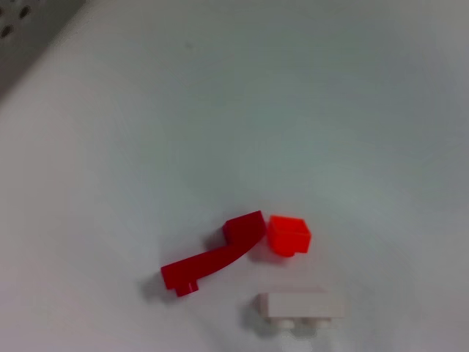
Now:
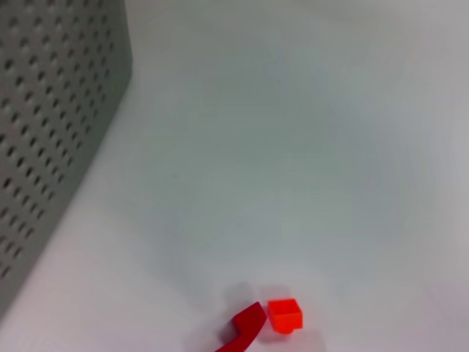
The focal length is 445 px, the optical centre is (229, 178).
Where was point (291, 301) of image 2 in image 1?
[299, 221]
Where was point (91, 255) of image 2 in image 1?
[68, 114]
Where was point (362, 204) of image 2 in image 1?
[408, 130]
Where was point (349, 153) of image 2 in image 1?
[406, 68]
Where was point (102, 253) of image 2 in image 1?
[82, 114]
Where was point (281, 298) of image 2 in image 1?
[288, 216]
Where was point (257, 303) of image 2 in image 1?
[259, 212]
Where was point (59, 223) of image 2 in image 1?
[35, 66]
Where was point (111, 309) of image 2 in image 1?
[79, 181]
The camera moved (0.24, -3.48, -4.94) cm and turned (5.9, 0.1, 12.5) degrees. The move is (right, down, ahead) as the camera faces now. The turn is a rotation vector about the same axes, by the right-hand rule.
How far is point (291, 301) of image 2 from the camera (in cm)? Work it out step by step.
Same point in image 1: (299, 221)
Lens distortion: small
Corrected for the turn = (299, 221) rotated by (-5.9, -0.1, -12.5) degrees = (312, 251)
Parallax in y = 251 - 301 = -50 px
Pixels from centre = 251 - 178 = 73 px
Depth = (focal length · move down - pixels from centre · move ahead) / parallax = (445 · (-3.48) - 73 · (-4.94)) / (-50) = (-1548.6 - (-360.62)) / (-50) = -1187.98 / (-50) = 23.8 cm
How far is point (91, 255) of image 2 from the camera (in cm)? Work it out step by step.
Same point in image 1: (68, 114)
Lens distortion: small
Corrected for the turn = (68, 114) rotated by (-5.9, -0.1, -12.5) degrees = (63, 196)
Parallax in y = 196 - 255 = -59 px
Pixels from centre = 196 - 178 = 18 px
Depth = (focal length · move down - pixels from centre · move ahead) / parallax = (445 · (-3.48) - 18 · (-4.94)) / (-59) = (-1548.6 - (-88.92)) / (-59) = -1459.68 / (-59) = 24.7 cm
